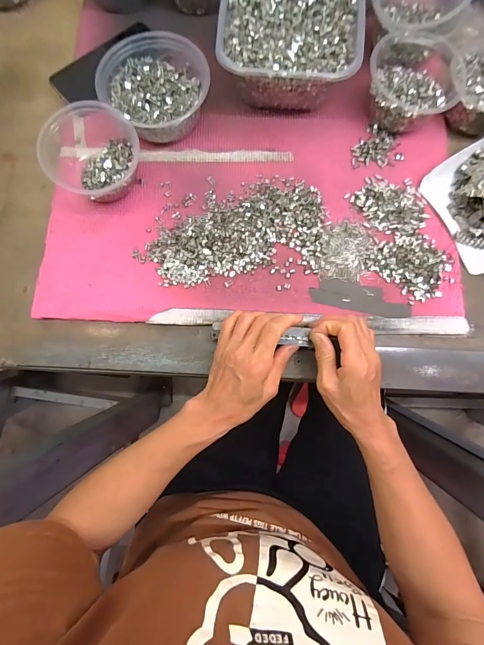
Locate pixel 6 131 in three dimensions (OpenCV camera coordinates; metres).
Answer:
(-0.331, -0.269, 0.460)

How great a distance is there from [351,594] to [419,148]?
1.696 ft

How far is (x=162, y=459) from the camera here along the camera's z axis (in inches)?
13.18

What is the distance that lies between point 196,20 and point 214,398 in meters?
0.56

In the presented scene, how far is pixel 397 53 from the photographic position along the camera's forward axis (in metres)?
0.44

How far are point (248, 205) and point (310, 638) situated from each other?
42.8 cm

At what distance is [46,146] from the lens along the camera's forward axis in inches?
15.06

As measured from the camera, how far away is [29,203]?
440mm

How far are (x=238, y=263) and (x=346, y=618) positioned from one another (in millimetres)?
355

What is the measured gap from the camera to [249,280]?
408 millimetres

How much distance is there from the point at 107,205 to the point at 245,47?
10.10 inches

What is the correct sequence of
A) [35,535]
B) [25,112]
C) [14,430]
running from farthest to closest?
[14,430] → [25,112] → [35,535]

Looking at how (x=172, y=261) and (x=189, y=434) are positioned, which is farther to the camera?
(x=172, y=261)

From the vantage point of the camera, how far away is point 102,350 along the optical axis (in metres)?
0.40

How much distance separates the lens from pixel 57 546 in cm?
28.4

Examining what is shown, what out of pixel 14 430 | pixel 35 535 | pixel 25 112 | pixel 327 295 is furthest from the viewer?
pixel 14 430

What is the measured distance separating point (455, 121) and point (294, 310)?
0.34m

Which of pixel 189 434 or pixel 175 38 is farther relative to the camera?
pixel 175 38

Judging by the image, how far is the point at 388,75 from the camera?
1.372 ft

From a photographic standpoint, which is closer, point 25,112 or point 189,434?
point 189,434

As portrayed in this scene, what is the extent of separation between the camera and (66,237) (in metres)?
0.42

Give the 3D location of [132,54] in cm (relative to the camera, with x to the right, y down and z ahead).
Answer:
(-13.5, -33.0, 40.3)

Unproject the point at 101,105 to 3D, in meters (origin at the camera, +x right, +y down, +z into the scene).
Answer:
(-0.167, -0.258, 0.390)
